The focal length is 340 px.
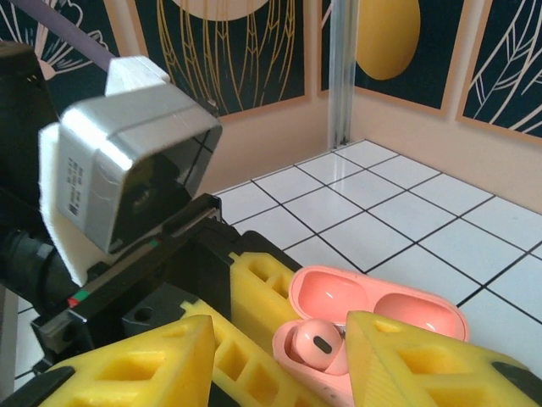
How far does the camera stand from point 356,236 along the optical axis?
49.5 centimetres

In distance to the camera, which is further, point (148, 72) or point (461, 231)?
point (461, 231)

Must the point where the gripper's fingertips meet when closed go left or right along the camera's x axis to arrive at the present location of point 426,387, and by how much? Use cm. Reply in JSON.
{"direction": "right", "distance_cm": 2.4}

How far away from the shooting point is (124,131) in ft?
0.263

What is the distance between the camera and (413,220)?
20.26 inches

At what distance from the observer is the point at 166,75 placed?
0.123m

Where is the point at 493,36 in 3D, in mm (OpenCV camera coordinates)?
(323, -248, 480)

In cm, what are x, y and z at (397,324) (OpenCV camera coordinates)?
(3.0, 2.8, 7.9)

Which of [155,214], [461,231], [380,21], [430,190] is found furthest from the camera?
[380,21]

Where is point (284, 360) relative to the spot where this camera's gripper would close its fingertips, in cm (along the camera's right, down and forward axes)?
(0.3, 1.7, 1.8)

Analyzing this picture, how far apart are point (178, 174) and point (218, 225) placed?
0.182 feet

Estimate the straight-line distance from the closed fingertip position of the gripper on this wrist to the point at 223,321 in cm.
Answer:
2.9

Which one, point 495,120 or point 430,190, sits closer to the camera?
point 495,120

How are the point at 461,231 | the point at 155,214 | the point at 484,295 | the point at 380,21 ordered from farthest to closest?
the point at 380,21
the point at 461,231
the point at 484,295
the point at 155,214

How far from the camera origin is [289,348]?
11.6cm

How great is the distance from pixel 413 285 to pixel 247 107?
17.73 inches

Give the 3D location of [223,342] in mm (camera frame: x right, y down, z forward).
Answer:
(-16, 45, 111)

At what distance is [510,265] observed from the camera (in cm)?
42.7

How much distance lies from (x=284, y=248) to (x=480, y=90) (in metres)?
0.395

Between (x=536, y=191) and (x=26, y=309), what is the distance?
2.410 feet

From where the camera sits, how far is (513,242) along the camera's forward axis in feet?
1.508

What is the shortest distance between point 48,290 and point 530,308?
1.501 feet

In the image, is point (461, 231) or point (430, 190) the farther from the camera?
point (430, 190)

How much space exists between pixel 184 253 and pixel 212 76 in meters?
0.534

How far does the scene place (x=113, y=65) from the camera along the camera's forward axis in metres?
0.117

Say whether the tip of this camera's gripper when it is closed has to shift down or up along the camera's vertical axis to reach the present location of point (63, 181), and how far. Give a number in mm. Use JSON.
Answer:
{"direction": "up", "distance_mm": 41}

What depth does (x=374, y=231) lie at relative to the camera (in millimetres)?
501
